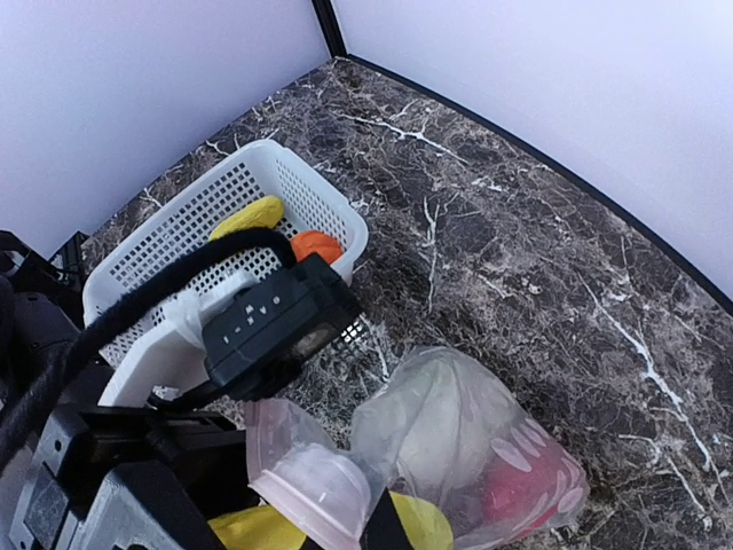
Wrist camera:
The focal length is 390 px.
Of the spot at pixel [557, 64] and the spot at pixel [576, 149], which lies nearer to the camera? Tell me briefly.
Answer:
The spot at pixel [557, 64] is in front.
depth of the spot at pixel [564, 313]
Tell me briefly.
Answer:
It's 39.9 centimeters away.
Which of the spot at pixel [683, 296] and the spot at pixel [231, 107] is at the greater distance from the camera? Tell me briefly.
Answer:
That would be the spot at pixel [231, 107].
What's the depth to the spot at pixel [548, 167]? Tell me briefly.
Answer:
50.1 centimeters.
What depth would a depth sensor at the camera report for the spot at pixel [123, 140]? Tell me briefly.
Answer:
Roughly 66.9 centimeters from the viewpoint.
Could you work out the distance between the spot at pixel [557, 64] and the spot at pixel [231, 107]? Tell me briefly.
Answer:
Straight line: 65.4 centimeters.
